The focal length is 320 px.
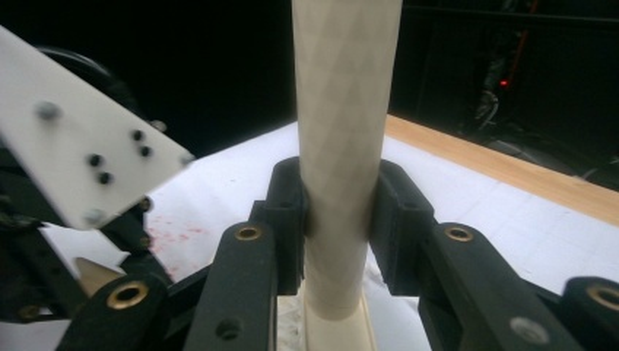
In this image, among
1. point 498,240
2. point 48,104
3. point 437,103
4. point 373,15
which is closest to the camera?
point 373,15

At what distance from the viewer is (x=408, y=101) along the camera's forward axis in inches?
53.47

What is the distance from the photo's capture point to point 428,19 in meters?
1.17

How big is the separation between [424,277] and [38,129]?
115mm

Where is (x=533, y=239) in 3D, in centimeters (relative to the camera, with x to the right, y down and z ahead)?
(19.0, 5.4, 26.6)

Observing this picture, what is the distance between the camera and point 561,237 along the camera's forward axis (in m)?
0.27

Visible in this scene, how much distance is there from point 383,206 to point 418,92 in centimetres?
135.6

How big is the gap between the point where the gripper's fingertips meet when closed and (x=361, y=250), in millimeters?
22

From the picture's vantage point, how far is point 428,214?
0.08m

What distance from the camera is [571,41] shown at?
1.34m

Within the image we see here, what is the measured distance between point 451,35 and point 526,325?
55.04 inches

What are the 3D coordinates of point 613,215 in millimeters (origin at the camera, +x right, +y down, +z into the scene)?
(299, 40, 309)

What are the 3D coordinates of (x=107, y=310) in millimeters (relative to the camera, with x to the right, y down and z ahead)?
(-34, 23, 54)

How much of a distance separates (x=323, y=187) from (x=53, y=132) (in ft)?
0.28

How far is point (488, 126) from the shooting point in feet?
5.42

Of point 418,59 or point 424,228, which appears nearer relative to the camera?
point 424,228

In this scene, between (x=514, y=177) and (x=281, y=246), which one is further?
(x=514, y=177)

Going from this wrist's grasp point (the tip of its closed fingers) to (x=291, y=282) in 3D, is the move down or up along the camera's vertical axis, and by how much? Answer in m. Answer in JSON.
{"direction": "down", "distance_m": 0.021}

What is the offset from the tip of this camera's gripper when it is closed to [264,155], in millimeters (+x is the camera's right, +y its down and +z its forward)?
(-64, -31, 289)

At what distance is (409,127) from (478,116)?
4.471 ft

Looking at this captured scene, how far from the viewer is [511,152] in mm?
1667

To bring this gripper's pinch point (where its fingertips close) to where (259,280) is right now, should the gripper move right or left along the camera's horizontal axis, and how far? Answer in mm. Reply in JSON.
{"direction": "left", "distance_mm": 18}

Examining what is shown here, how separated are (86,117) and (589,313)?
14.0 centimetres

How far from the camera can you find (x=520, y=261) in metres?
0.25

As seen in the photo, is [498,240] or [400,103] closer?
[498,240]

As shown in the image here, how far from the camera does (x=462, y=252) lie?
0.07m

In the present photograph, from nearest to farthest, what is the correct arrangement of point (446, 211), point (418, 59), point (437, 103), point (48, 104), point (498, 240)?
1. point (48, 104)
2. point (498, 240)
3. point (446, 211)
4. point (418, 59)
5. point (437, 103)
